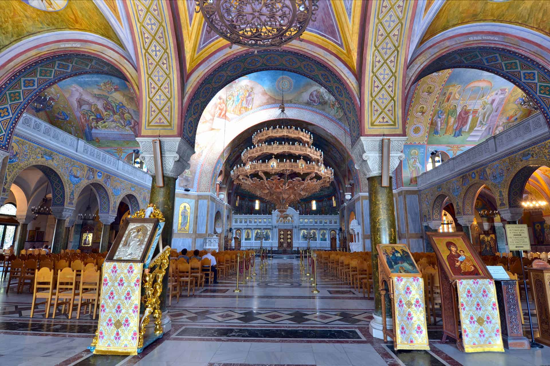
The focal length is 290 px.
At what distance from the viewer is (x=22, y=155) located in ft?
32.1

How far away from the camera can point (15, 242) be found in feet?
63.5

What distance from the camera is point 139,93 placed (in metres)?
5.66

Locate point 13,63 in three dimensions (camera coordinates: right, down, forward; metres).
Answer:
(-6.16, -2.82, 6.88)

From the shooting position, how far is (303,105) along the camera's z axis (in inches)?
741

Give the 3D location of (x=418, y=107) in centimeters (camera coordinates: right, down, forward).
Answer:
(695, -364, 1413)

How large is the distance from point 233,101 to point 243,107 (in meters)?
0.95

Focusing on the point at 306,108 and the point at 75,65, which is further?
the point at 306,108

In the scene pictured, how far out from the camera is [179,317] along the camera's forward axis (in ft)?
17.6

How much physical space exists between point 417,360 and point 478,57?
686cm

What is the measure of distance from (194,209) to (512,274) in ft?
56.3

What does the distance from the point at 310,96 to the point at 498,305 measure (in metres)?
16.0

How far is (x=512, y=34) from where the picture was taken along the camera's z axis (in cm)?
645

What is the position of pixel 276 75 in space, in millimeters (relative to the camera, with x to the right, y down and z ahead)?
(106, -6157, 16672)

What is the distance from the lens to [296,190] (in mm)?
14633

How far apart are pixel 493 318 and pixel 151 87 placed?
6.59 meters

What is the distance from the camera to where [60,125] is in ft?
49.3

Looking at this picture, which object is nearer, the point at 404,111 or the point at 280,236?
the point at 404,111

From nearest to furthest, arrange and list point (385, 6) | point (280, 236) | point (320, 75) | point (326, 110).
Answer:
1. point (385, 6)
2. point (320, 75)
3. point (326, 110)
4. point (280, 236)

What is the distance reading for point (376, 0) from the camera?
4.91 metres

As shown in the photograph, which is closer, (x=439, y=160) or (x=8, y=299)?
(x=8, y=299)

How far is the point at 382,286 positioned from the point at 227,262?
870cm

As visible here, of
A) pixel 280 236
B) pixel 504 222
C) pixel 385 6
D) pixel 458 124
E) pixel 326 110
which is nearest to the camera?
pixel 385 6
